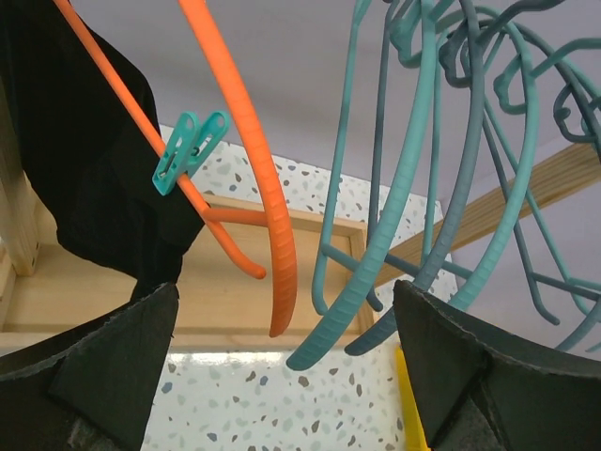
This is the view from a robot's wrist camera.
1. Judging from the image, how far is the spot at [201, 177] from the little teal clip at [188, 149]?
49.9 centimeters
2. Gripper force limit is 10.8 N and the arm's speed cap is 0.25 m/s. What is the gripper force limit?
10.8 N
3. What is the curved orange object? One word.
Hanger
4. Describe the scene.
Several plastic hangers, one orange and the others teal or grey-blue, hang above a pale wooden frame. A teal clip is attached to the orange one, and black fabric hangs on the left. Below is a light speckled floor, and two dark gripper fingers reach in from the bottom corners.
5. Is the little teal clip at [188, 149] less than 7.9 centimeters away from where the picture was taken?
nope
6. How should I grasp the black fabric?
Pinch a fold of it gently and lift slowly so it doesn't snag.
